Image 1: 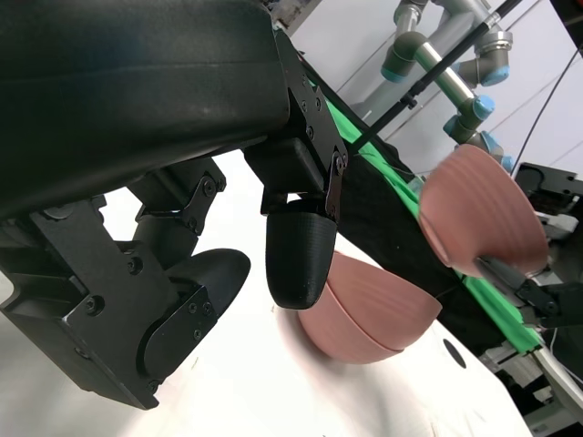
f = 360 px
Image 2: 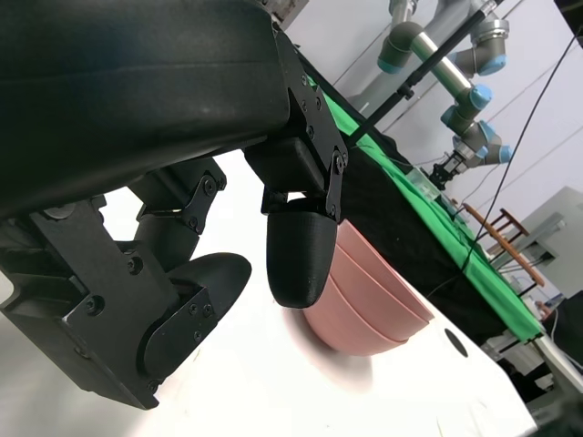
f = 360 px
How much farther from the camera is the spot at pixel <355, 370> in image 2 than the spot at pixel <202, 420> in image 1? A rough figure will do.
14 cm

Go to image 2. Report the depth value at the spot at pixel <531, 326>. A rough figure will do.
Approximately 104 cm

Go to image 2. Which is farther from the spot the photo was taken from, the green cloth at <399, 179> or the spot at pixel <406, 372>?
The green cloth at <399, 179>

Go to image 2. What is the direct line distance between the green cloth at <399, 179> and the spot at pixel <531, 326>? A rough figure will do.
Approximately 58 cm

